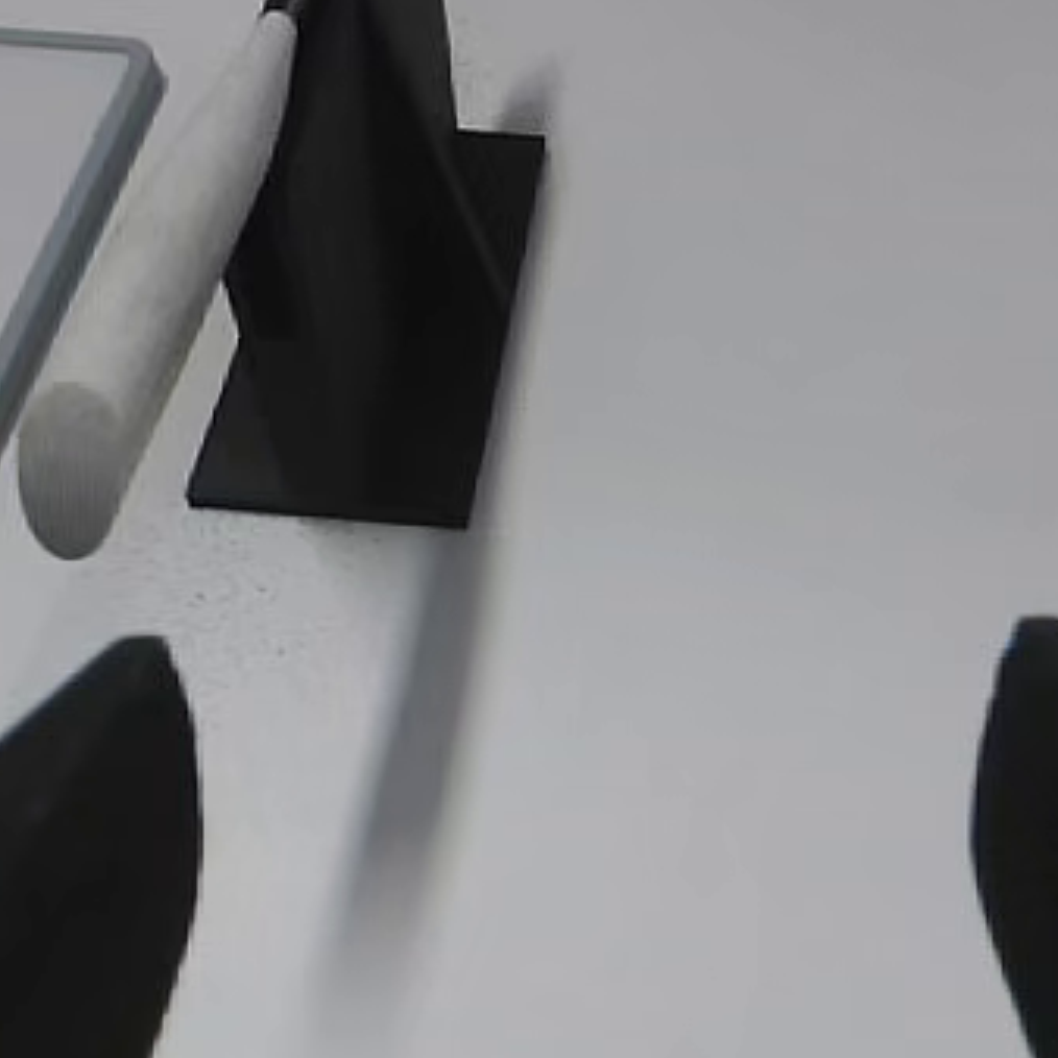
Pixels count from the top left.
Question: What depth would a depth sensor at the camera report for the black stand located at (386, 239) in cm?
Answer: About 41.0 cm.

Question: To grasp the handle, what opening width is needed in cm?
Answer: I'd say 2.1 cm.

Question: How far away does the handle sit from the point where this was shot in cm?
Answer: Looks like 26.1 cm.

